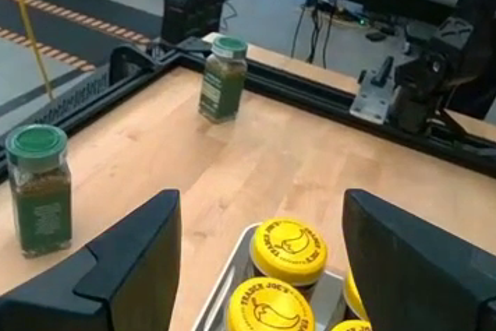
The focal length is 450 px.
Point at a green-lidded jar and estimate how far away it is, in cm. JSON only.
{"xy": [36, 141], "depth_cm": 34.2}
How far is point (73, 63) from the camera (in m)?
2.440
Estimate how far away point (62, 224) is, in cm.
37.6
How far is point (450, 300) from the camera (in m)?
0.064
